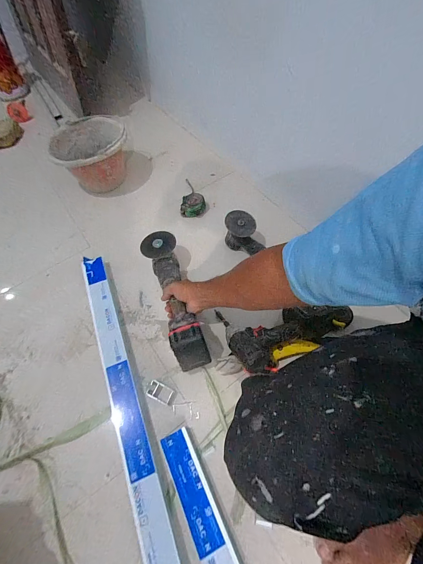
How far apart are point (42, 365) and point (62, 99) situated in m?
1.233

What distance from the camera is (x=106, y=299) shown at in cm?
71.1

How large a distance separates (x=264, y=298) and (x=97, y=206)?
731 mm

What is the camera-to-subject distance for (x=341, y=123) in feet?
1.796

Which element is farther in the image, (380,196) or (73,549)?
(73,549)

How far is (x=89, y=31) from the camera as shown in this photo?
931 millimetres

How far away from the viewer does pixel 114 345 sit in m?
0.643

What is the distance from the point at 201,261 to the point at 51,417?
0.557 m

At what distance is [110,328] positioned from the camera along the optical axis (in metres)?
0.668

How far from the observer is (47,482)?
21.34 inches

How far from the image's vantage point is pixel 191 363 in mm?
605

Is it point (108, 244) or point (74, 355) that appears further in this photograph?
point (108, 244)

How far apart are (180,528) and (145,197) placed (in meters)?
0.902

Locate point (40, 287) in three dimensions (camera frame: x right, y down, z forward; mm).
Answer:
(-499, 17, 764)

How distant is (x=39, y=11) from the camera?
934 millimetres

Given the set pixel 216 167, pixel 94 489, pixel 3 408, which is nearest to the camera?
pixel 94 489

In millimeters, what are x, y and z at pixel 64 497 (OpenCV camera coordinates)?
(-295, 434, 527)

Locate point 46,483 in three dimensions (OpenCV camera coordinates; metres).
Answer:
(-0.340, 0.416, 0.541)

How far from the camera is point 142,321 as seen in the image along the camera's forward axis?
715 millimetres

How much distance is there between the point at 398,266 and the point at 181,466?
535 millimetres

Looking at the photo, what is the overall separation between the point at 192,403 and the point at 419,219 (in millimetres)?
560

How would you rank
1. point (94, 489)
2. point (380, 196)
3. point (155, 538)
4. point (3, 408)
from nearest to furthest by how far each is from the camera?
point (380, 196) → point (155, 538) → point (94, 489) → point (3, 408)

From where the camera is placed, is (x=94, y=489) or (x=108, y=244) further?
(x=108, y=244)
